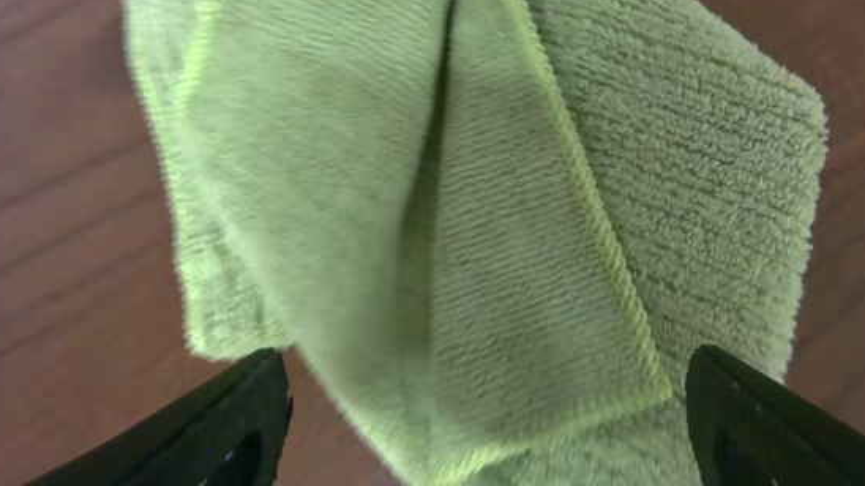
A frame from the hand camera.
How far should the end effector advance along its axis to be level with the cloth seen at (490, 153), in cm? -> About 4.9 centimetres.
